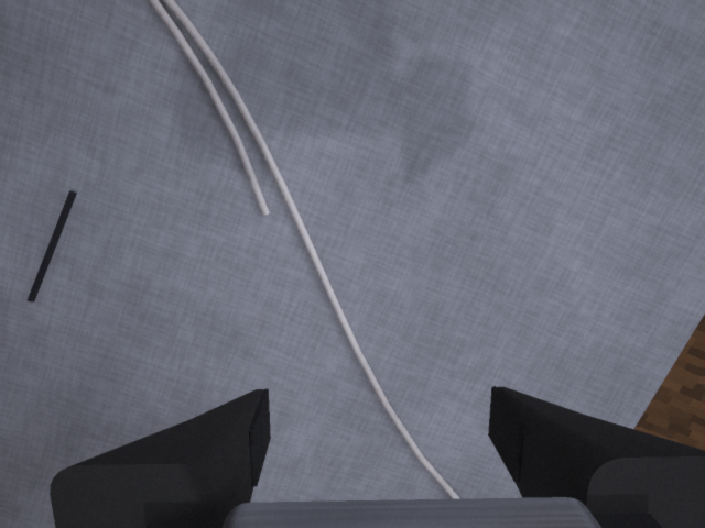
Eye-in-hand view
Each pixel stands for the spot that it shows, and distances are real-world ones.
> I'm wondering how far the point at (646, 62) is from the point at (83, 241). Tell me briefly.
The distance is about 31.2cm.
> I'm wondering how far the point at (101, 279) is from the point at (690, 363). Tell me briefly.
The distance is about 158.4cm.
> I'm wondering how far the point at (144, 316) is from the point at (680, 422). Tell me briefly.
The distance is about 164.2cm.
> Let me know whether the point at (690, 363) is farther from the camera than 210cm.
no
